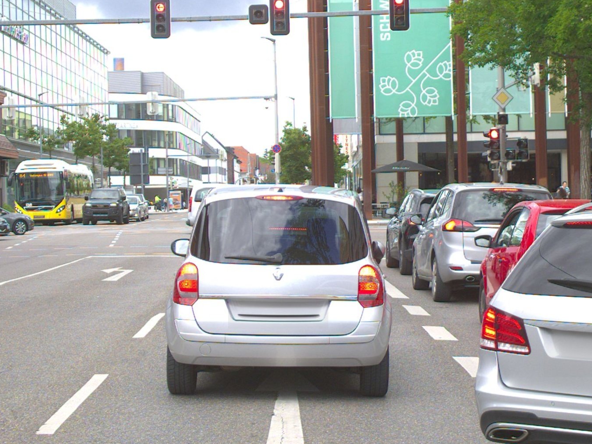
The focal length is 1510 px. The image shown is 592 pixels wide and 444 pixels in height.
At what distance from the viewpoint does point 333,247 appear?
35.8 ft

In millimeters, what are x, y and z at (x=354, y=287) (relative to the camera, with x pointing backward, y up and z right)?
(-10744, -467, 420)

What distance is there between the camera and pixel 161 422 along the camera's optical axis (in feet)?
33.4

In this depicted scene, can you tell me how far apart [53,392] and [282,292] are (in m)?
2.10

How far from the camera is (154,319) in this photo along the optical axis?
688 inches

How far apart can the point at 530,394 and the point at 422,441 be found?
2027 millimetres

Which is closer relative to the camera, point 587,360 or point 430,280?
point 587,360

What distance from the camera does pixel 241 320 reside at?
10687mm

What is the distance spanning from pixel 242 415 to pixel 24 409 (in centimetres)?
152

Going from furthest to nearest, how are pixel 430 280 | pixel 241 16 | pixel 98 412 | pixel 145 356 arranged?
1. pixel 241 16
2. pixel 430 280
3. pixel 145 356
4. pixel 98 412

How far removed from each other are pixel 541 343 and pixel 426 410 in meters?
3.37

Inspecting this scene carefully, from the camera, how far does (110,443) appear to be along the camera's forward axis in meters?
9.08

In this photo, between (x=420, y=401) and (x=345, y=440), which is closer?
(x=345, y=440)

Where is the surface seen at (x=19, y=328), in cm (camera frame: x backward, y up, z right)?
(-1624, -114, -298)

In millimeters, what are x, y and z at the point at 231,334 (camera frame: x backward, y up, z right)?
(-10717, -793, -459)

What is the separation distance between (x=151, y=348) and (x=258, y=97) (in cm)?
5531

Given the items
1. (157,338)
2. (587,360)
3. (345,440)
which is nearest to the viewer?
(587,360)

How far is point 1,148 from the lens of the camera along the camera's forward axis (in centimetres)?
7786

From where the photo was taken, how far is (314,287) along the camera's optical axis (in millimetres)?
10712

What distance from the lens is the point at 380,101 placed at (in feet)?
225

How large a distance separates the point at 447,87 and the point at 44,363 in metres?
56.8

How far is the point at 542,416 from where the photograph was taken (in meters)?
7.26

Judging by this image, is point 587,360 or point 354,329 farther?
point 354,329
